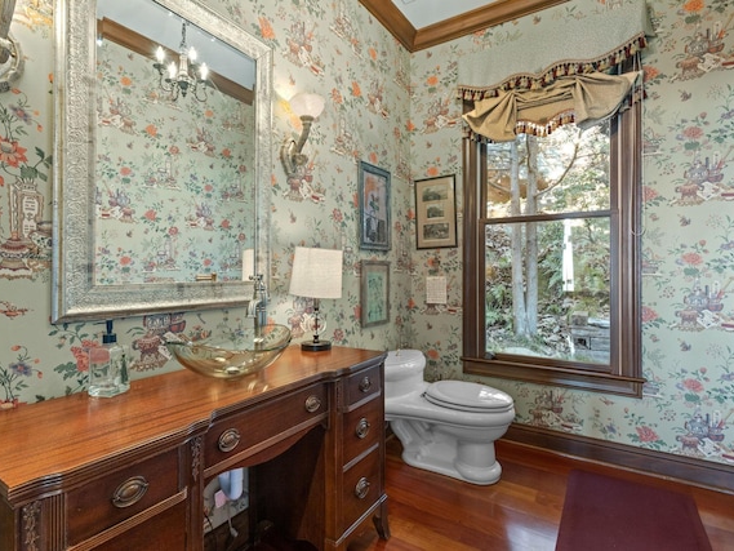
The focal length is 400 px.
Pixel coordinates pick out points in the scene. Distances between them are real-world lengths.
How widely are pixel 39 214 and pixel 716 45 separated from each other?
3.20 metres

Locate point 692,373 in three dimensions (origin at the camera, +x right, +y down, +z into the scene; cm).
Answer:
(181, 54, 228)

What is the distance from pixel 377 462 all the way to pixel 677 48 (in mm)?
2740

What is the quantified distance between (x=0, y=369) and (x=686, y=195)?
3.09 m

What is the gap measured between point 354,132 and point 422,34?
1219 millimetres

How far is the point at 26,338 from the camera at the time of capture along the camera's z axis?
1091 mm

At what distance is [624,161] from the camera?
7.96 feet

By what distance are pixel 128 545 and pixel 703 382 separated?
2.75 meters

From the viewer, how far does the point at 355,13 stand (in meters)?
2.48

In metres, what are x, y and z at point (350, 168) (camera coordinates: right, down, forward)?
(-0.10, -0.65, 2.43)

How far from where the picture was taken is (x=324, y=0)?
221cm

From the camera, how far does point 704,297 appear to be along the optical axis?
2.24 metres

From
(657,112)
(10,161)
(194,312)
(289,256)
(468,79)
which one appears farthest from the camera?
(468,79)

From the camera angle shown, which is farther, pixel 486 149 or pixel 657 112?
pixel 486 149

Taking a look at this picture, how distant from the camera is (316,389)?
1.40 meters

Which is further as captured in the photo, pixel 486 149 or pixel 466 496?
pixel 486 149

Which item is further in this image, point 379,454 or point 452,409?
point 452,409

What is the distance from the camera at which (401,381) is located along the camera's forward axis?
244 cm

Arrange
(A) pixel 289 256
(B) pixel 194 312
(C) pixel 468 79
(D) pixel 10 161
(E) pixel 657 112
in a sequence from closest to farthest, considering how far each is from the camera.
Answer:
(D) pixel 10 161, (B) pixel 194 312, (A) pixel 289 256, (E) pixel 657 112, (C) pixel 468 79

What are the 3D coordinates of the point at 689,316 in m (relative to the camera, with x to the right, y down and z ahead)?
(1.79, 0.23, 2.28)

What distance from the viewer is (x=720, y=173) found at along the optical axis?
7.23 feet

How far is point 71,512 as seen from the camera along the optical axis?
0.73 m

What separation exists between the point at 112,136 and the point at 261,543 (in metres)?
1.69
